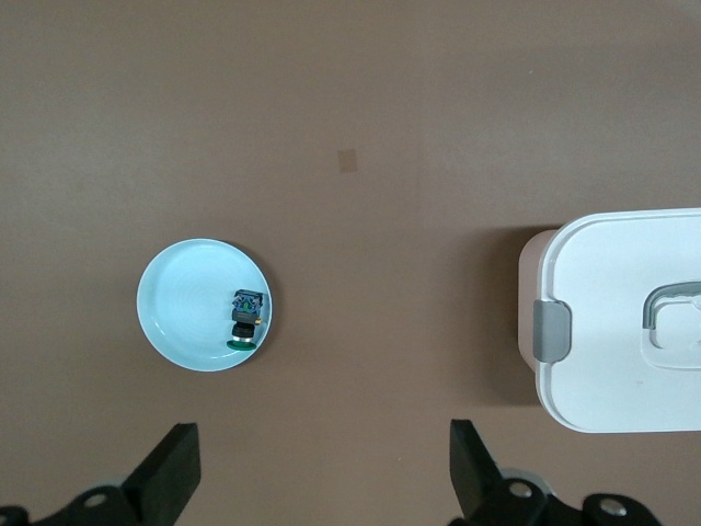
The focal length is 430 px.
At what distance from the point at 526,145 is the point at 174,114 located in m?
0.47

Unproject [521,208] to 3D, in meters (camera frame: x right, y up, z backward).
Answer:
(0.226, 0.079, -0.570)

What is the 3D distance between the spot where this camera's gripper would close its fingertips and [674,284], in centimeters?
42.6

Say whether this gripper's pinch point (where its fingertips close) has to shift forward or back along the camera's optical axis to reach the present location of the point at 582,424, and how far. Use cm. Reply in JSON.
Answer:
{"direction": "forward", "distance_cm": 28.4}

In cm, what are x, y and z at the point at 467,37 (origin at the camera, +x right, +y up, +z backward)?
(14.6, 29.6, -54.2)

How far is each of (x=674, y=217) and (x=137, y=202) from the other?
633mm

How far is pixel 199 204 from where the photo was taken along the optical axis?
0.57 meters

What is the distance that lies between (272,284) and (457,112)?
0.34m

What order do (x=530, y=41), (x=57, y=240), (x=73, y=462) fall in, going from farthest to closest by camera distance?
(x=73, y=462) → (x=57, y=240) → (x=530, y=41)

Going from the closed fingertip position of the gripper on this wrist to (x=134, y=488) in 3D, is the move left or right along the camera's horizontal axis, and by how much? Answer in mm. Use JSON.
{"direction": "left", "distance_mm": 49}

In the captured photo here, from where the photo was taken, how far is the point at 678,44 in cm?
54.0

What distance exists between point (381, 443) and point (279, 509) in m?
0.19

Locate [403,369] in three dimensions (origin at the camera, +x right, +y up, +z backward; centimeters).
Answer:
(7.0, -14.5, -60.2)

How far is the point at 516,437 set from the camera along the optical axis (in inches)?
24.11

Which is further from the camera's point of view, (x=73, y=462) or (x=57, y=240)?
(x=73, y=462)

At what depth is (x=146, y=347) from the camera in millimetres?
603

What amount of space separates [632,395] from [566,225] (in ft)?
0.63

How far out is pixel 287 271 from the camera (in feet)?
1.92

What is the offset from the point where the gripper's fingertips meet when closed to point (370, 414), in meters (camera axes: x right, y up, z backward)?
(0.034, -0.150, -0.447)

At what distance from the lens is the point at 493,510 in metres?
0.10

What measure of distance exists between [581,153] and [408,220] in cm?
24.5

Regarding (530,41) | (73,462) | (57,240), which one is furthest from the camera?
(73,462)

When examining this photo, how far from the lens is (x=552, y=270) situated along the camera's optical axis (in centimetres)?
42.8

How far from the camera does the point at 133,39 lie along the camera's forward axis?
1.799 feet

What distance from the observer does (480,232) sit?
0.57 meters

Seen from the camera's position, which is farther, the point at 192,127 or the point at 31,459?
the point at 31,459
